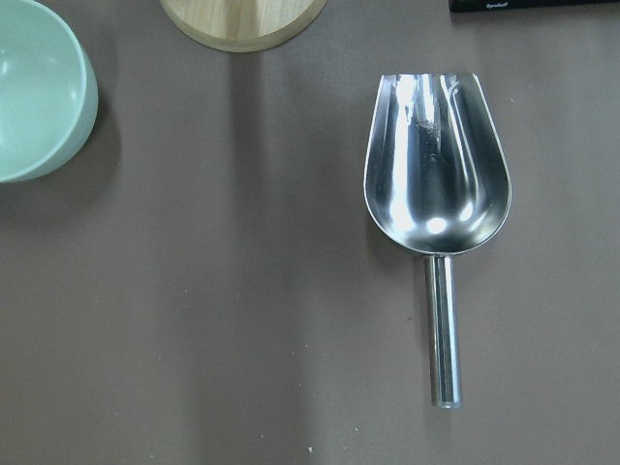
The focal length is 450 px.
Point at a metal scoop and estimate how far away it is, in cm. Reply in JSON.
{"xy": [436, 176], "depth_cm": 32.0}
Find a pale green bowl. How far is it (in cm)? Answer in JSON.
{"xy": [48, 84], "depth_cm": 36.0}
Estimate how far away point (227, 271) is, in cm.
34.5
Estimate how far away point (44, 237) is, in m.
0.357
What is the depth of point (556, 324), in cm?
32.7
